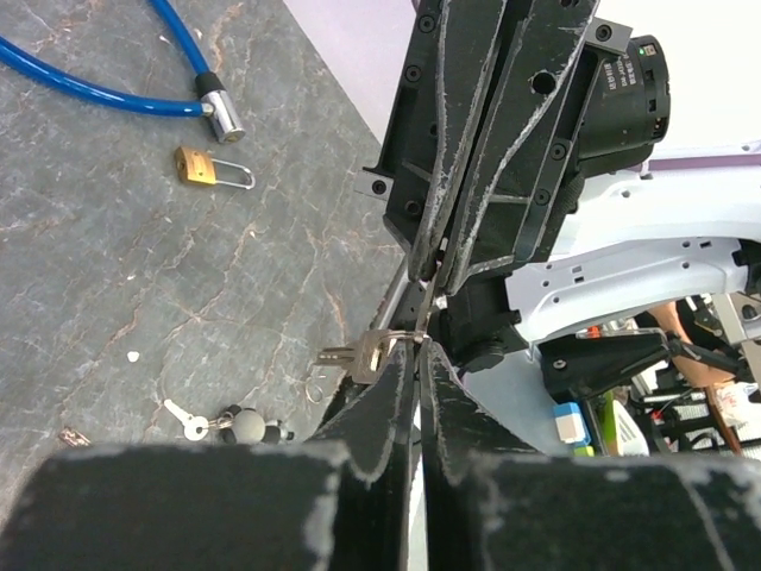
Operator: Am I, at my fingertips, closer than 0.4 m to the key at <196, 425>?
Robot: Yes.
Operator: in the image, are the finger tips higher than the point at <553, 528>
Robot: Yes.
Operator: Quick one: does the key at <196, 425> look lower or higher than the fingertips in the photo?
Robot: Lower.
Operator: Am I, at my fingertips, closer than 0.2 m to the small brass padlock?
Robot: No.
